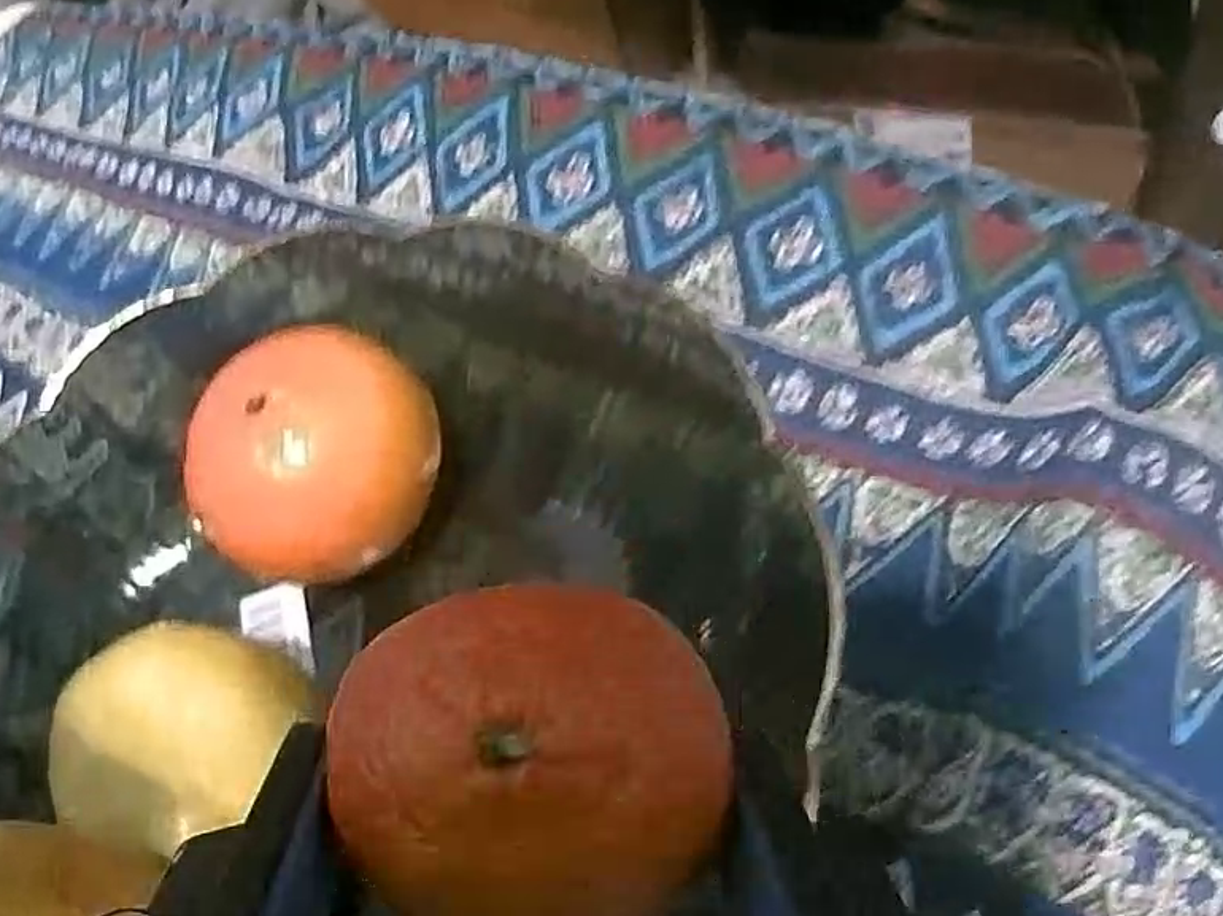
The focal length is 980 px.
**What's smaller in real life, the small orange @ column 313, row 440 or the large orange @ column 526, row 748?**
large orange

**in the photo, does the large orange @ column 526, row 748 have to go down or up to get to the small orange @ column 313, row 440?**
up

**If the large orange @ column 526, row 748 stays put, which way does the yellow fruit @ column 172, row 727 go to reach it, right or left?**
right

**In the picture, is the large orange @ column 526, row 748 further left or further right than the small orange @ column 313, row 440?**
right

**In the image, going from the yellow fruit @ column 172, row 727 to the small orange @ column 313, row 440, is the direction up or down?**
up

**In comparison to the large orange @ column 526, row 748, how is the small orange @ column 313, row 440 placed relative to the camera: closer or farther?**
farther

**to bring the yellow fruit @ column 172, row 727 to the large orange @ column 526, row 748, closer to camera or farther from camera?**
closer

